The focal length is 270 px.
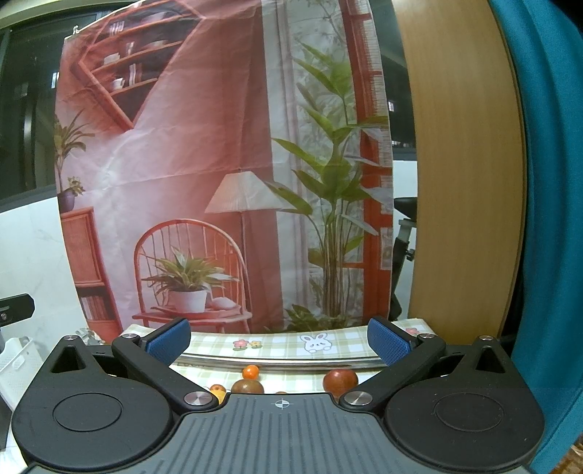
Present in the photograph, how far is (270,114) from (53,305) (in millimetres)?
1440

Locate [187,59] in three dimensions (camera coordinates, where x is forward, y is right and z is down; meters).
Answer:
(0.684, -0.305, -0.638)

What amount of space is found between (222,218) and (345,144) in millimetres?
451

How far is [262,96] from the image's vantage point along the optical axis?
0.74 m

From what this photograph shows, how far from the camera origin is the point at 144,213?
2.727ft

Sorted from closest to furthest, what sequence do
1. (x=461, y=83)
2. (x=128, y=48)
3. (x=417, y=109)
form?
(x=461, y=83), (x=417, y=109), (x=128, y=48)

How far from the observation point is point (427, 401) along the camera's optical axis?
5.1 centimetres

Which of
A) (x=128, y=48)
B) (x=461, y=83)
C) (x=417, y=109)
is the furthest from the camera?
(x=128, y=48)

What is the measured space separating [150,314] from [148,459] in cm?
103.5

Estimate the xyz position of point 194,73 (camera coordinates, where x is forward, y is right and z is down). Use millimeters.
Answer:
(704, -278, -584)

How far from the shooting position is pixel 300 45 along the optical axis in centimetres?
68.8

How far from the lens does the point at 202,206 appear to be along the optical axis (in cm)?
83.3

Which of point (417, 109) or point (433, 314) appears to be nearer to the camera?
point (417, 109)

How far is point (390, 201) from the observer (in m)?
0.83

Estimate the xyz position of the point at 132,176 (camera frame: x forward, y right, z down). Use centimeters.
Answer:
(79.6, -49.7, -26.5)

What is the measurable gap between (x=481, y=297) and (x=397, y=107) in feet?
3.09

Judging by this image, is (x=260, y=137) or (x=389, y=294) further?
(x=389, y=294)

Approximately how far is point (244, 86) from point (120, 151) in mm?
467

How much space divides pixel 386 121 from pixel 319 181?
0.999 feet

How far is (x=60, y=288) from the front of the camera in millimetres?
1117

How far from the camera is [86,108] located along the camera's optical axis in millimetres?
713

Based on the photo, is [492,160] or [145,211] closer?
[492,160]

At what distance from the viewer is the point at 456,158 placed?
0.54 metres
